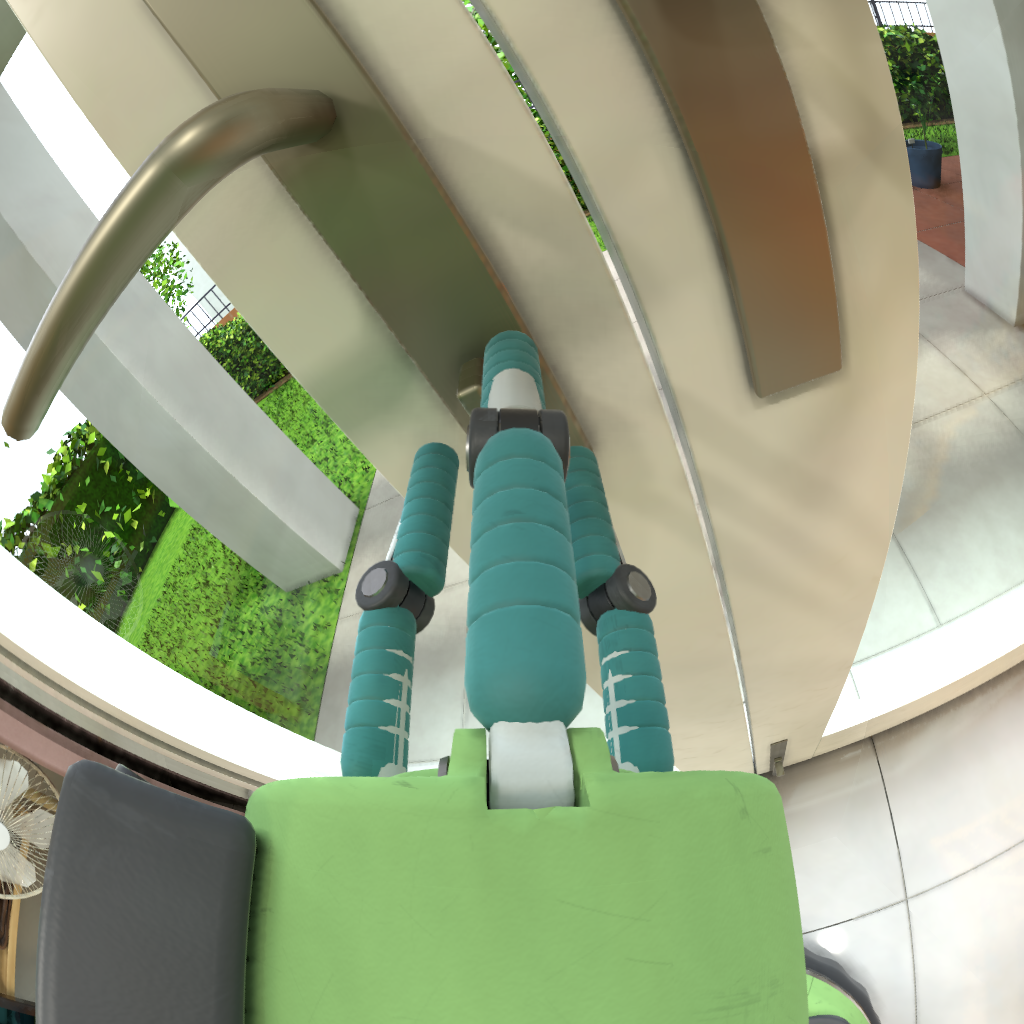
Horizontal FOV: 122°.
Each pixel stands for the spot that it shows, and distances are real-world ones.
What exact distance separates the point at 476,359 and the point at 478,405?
0.017 metres

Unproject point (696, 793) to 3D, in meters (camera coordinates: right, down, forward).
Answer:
(0.017, 0.027, 0.038)

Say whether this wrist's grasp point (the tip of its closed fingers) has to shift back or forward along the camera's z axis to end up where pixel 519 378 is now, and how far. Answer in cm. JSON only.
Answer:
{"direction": "back", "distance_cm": 3.5}

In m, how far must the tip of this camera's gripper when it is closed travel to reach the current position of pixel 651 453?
0.078

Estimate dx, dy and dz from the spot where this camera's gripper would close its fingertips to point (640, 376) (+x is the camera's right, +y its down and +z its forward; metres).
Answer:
(0.046, -0.031, 0.029)

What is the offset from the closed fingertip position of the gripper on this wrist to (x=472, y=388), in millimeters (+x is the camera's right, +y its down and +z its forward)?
(-10, -18, -1)

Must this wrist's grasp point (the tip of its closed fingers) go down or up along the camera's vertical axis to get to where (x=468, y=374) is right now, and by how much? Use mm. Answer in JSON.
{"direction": "up", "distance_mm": 24}

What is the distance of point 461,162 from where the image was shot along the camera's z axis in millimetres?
107

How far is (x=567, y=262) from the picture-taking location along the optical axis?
130 mm

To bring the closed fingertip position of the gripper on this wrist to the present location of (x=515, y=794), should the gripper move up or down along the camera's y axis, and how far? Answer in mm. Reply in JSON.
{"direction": "down", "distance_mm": 42}

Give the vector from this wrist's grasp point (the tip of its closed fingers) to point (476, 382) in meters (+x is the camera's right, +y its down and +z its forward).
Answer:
(-0.009, -0.020, -0.001)

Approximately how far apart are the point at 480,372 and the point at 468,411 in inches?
0.47

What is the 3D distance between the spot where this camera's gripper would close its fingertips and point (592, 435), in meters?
0.058

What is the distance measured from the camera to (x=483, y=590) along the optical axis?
0.180ft

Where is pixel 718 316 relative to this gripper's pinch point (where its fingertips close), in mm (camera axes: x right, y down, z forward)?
(70, -49, 10)

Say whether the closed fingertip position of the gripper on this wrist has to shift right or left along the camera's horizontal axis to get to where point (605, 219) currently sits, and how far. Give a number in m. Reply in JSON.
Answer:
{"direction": "right", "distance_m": 0.028}

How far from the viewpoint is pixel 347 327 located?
5.64 inches

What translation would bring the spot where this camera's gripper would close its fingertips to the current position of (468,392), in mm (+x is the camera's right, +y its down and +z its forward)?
(-11, -17, -1)

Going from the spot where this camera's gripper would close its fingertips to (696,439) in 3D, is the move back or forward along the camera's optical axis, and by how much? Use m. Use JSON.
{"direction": "forward", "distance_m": 0.048}
